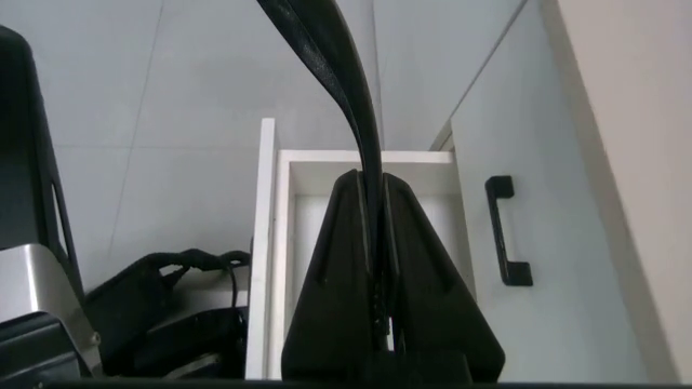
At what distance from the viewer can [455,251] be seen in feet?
1.853

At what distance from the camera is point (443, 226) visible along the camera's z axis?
0.589 meters
